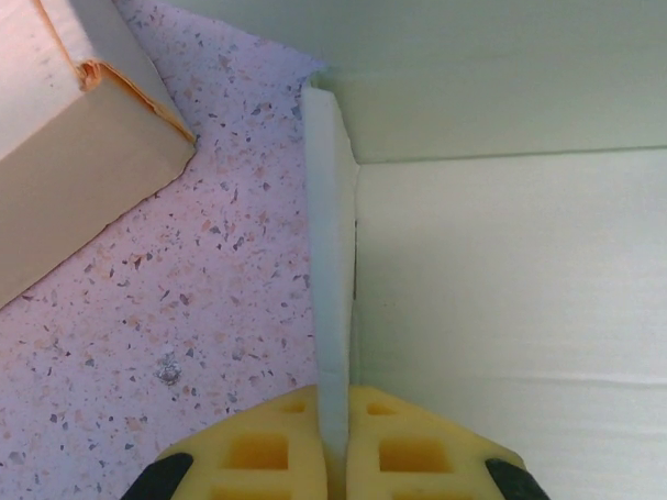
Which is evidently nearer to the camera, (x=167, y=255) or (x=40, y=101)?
(x=40, y=101)

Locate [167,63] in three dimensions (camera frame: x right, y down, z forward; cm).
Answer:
(-5.1, -5.7, 13.1)

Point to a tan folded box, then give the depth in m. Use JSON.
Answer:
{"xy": [58, 177], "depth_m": 0.099}

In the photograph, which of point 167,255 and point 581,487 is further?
point 167,255

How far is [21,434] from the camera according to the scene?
0.126m

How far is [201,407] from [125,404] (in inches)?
0.93

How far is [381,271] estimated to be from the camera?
0.107 m

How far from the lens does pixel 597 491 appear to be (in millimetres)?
92

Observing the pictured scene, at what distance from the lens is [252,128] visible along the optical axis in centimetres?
12.2

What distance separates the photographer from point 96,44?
0.286 feet

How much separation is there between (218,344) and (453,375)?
62 mm

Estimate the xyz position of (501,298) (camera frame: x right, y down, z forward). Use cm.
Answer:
(4.0, 1.1, 10.0)

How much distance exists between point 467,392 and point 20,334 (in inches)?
5.19

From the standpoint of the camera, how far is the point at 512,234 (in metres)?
0.102

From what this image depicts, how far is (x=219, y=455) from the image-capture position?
0.205 ft

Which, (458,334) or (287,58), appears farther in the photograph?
(287,58)

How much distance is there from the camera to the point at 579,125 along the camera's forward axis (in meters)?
0.095
